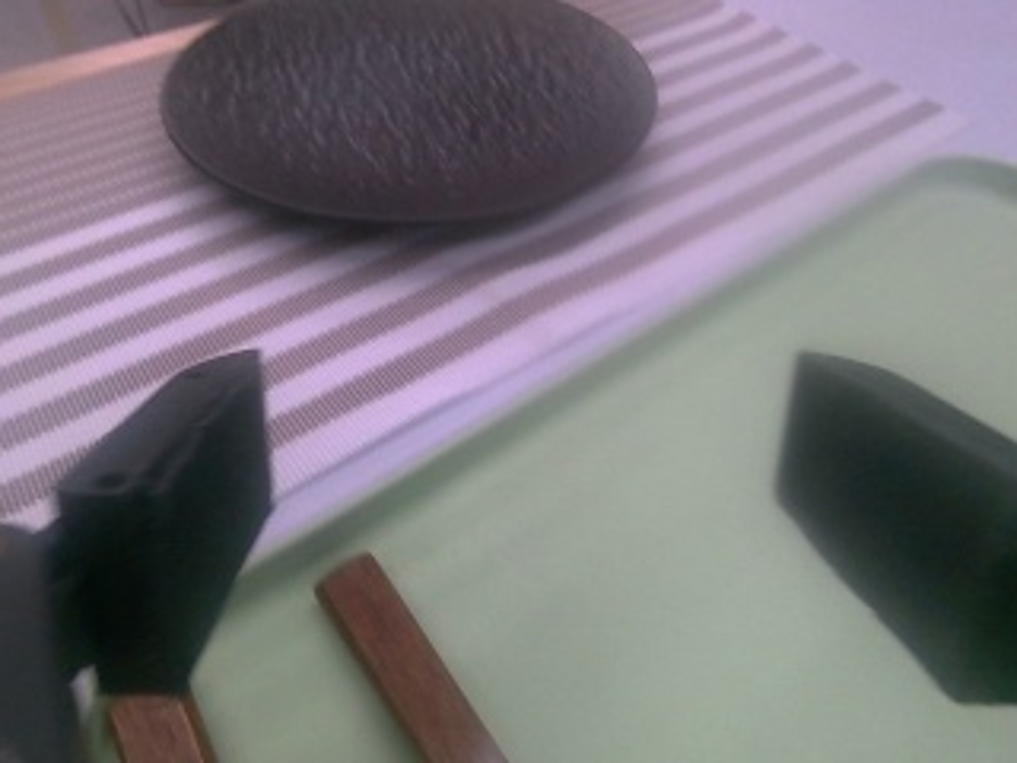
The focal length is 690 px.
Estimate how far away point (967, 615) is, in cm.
6.7
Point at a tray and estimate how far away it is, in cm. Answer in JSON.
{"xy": [649, 627], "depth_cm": 16.2}
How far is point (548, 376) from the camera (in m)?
0.214
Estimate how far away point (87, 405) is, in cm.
20.3
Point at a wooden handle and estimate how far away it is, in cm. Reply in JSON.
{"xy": [357, 596], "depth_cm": 15.6}
